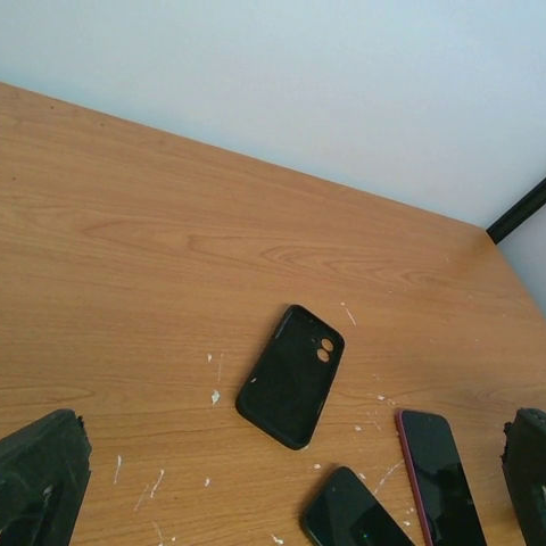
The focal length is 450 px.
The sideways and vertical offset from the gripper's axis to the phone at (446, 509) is 0.146 m to the right and 0.309 m down.
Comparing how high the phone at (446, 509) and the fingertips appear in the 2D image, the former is lower.
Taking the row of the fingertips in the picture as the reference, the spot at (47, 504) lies below it.
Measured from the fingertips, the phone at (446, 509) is 0.406 m away.
